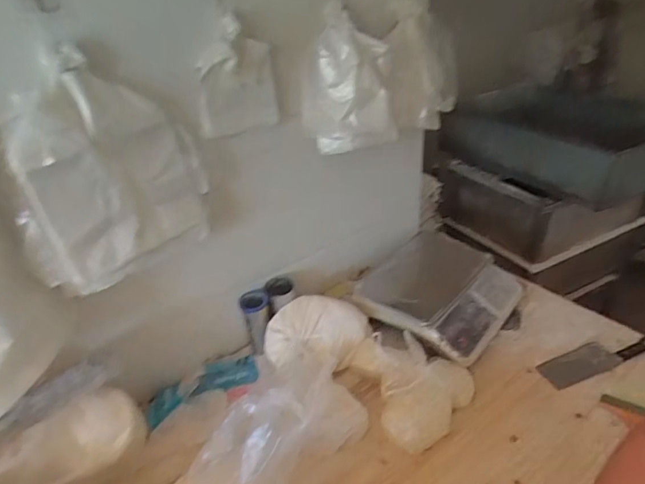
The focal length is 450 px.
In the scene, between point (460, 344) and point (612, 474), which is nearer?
point (612, 474)

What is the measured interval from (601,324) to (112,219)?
3.553ft

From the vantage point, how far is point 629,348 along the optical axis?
99.8cm

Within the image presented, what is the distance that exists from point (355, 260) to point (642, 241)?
5.421 feet

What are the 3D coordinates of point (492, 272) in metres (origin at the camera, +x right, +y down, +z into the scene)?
(0.433, 0.078, 1.163)

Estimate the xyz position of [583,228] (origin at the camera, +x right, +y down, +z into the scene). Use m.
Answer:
(0.888, -0.045, 1.564)

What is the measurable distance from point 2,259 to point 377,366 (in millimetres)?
730

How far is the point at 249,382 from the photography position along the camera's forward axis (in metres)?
1.040

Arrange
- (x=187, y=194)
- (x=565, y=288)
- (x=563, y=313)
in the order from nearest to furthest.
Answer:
(x=187, y=194)
(x=563, y=313)
(x=565, y=288)

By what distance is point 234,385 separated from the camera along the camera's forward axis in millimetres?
1023

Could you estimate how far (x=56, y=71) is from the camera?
2.135 ft

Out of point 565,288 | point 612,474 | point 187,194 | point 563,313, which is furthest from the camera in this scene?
point 565,288

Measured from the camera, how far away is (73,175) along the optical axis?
67.8 cm

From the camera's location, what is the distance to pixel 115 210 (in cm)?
73.0

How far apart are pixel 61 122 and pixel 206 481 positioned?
0.623 metres

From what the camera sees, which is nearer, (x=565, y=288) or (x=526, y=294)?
(x=526, y=294)

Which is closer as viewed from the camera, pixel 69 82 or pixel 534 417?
pixel 69 82

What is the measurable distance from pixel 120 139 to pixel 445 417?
78.6 cm

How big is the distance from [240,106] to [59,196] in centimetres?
34.9

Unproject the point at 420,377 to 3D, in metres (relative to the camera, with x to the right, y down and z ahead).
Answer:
(0.200, 0.276, 0.929)

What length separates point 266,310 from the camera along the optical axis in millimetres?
1067

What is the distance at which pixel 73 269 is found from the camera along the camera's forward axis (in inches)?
27.80

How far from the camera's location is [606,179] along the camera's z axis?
51.69 inches
